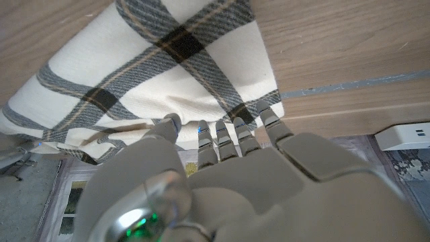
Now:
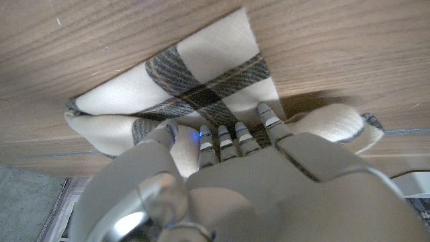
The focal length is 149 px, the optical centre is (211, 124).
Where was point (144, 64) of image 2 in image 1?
[114, 3]
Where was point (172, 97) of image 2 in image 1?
[151, 45]
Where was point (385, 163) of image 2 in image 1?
[369, 118]
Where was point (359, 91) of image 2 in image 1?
[349, 30]
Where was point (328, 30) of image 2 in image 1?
out of view
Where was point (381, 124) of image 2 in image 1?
[369, 71]
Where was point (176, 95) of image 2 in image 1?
[155, 43]
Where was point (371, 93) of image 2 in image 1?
[361, 32]
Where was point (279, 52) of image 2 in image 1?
out of view
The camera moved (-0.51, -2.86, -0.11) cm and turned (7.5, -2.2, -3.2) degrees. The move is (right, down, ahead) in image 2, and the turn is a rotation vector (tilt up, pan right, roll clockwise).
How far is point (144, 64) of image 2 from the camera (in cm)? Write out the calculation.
Same point in image 1: (114, 3)
Lens distortion: small, but non-square pixels can throw off triangulation
Depth by eye ≈ 14.2 cm
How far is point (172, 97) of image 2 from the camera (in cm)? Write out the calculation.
Same point in image 1: (151, 45)
Lens distortion: small, but non-square pixels can throw off triangulation
Depth by eye ≈ 15.8 cm
